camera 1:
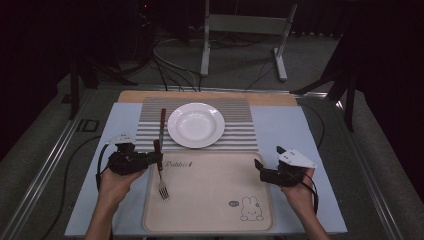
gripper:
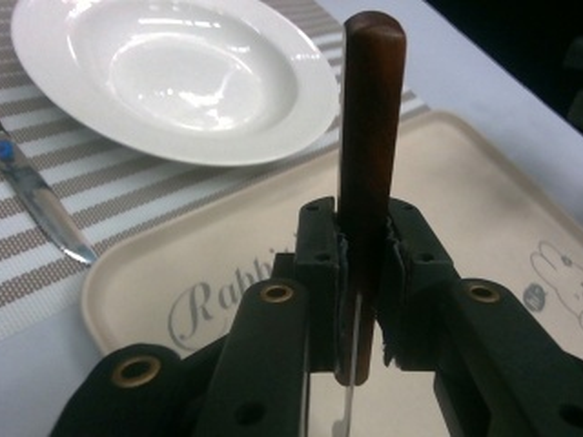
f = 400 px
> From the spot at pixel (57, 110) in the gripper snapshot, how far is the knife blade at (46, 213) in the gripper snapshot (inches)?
roughly 3.1 in
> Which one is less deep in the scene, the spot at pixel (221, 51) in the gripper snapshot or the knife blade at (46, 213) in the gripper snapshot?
the knife blade at (46, 213) in the gripper snapshot
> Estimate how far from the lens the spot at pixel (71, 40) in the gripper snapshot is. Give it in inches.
roughly 10.3 in
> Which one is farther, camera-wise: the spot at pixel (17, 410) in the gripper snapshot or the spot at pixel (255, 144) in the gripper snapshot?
the spot at pixel (255, 144) in the gripper snapshot
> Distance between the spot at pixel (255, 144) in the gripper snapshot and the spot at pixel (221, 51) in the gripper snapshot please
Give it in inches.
roughly 5.0 in
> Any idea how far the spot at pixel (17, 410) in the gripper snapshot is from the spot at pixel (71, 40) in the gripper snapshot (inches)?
roughly 8.4 in
